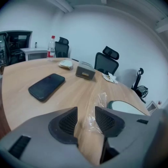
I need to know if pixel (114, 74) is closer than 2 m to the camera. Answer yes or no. Yes
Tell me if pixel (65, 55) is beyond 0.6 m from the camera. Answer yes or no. Yes
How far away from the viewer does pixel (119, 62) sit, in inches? From the lens, pixel (119, 62) is about 42.4 in away.
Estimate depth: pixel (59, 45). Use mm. From where the picture was taken, pixel (59, 45) is about 987 mm away.
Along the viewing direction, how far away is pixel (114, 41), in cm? Seen from the camera, pixel (114, 41) lies at a depth of 89.3 cm.
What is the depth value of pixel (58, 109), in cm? In this image, the depth of pixel (58, 109) is roughly 12.1 cm.
